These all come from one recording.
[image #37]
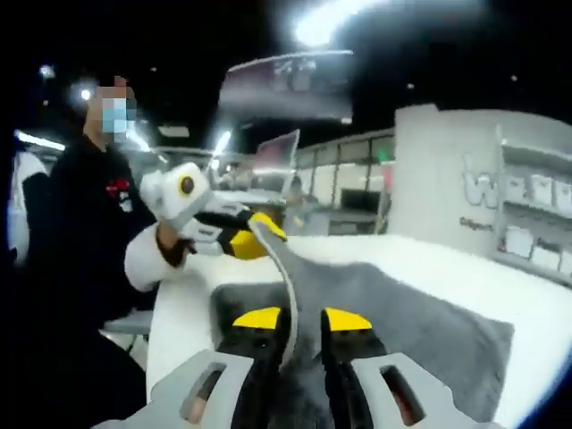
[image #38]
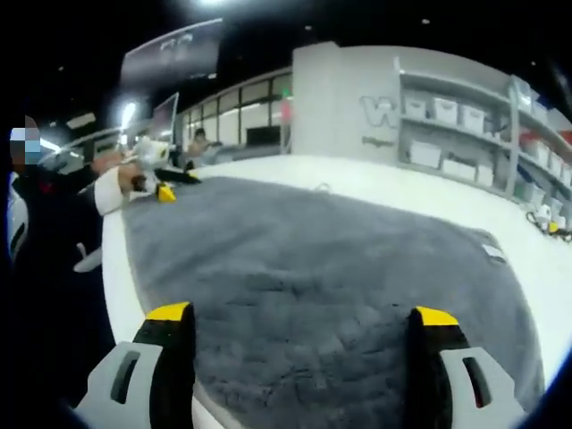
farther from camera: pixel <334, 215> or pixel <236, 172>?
pixel <236, 172>
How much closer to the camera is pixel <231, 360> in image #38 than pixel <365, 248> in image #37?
594 mm
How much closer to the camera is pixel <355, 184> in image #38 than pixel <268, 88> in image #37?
160 mm
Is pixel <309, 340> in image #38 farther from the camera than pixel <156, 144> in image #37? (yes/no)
no
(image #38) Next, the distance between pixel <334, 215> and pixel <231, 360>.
roughly 167 mm
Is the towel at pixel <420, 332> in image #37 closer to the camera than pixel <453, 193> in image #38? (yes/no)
yes
